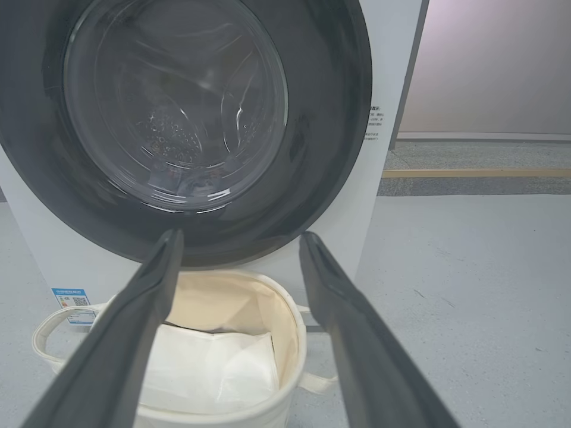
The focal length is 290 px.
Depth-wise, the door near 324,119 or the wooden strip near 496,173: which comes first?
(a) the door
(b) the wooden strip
(a)
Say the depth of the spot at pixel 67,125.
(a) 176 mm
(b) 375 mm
(b)
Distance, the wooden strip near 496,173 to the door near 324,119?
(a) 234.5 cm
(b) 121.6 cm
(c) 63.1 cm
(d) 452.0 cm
(b)
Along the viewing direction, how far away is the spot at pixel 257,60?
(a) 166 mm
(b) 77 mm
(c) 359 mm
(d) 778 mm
(c)
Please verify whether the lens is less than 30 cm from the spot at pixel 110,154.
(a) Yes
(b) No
(b)
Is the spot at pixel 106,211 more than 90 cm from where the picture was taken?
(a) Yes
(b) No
(b)
